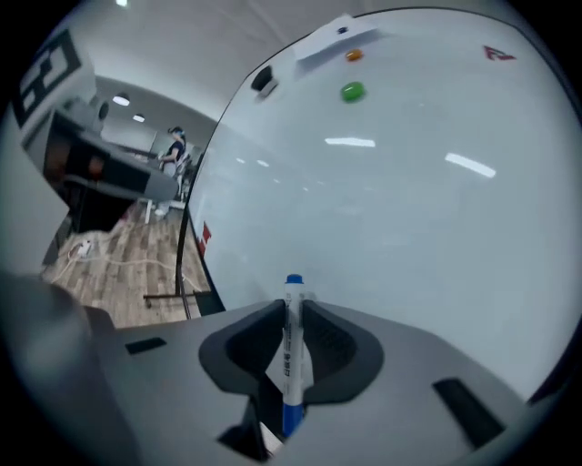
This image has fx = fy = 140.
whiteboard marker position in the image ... [292, 350]
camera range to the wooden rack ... not in the image
